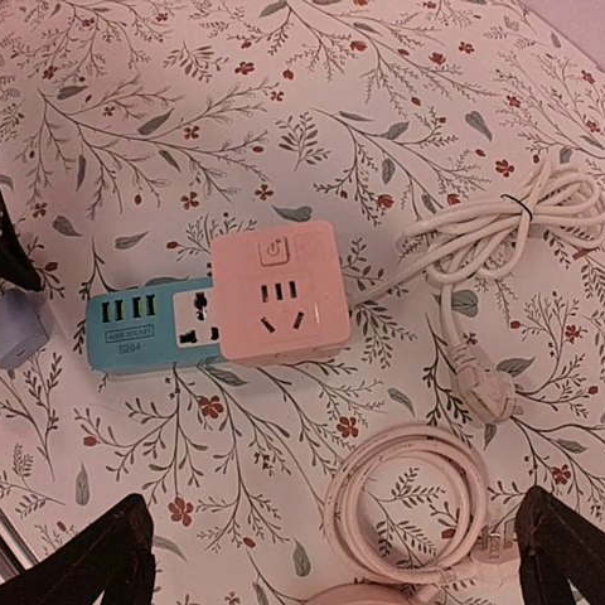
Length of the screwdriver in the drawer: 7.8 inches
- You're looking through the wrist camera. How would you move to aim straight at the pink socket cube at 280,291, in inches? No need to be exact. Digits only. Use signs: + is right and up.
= [-1, 0]
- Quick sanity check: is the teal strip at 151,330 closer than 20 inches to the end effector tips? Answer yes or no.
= Yes.
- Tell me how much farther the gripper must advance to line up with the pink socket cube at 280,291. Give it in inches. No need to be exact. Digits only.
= 4
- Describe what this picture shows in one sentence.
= A pink cube-shaped socket and a teal power strip lie together on a white floral-patterned surface, with coiled cables and plugs to their right and dark gripper fingers at the bottom corners.
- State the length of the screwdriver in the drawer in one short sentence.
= The screwdriver in the drawer is 7.8 inches long.
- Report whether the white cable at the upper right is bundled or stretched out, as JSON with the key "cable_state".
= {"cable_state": "bundled"}
